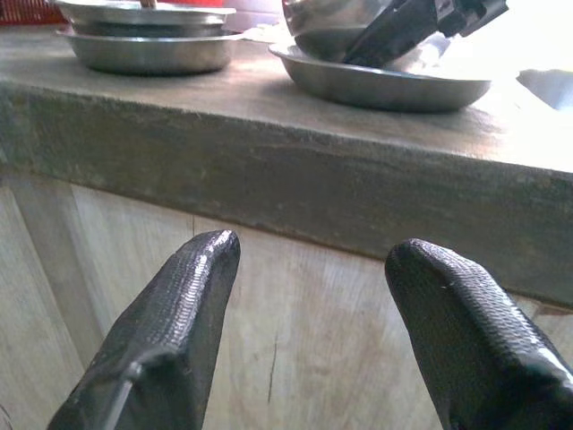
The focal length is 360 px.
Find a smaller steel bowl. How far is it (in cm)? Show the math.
Position in the image: (126, 55)
Edges: (73, 51), (231, 54)
Apparent size = sqrt((231 - 73)^2 + (54 - 51)^2) = 158 px
Physical size: about 13.4 cm
Distance = focal length * physical size / apparent size = 360 * 13.4 / 158 = 30.5 cm
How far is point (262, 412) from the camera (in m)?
0.431
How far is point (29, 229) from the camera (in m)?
0.354
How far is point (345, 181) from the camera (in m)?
0.216
